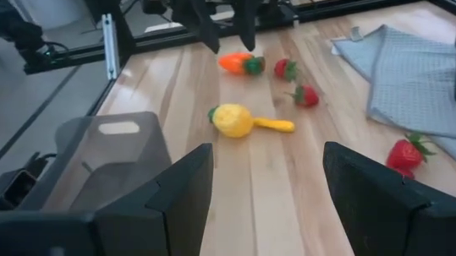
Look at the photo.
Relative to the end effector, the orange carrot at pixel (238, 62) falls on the left.
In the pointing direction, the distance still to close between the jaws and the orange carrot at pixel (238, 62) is 402 mm.
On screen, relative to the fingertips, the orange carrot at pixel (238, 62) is higher.
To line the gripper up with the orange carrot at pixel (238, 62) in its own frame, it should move 18 mm to the left and 49 mm down.
